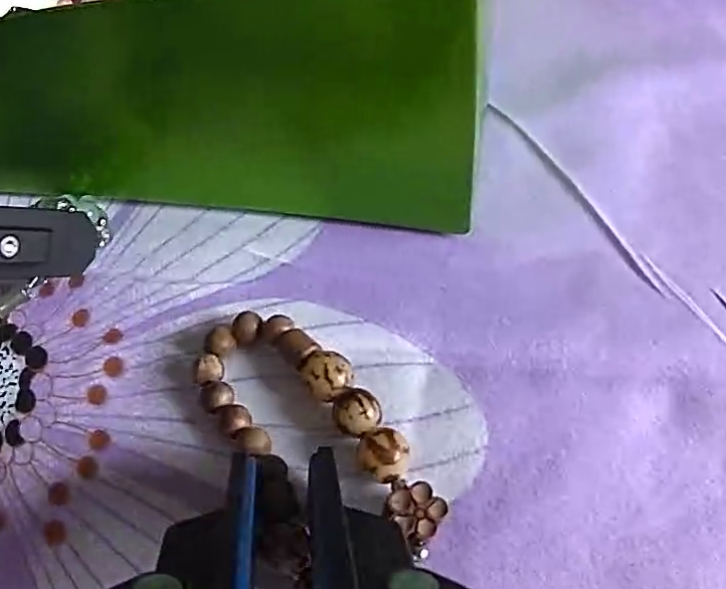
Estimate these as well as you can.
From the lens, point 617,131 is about 7.9 inches away.
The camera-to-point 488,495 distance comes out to 5.0 inches.
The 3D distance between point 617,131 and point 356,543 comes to 6.8 inches.
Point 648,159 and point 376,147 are 4.0 inches apart.
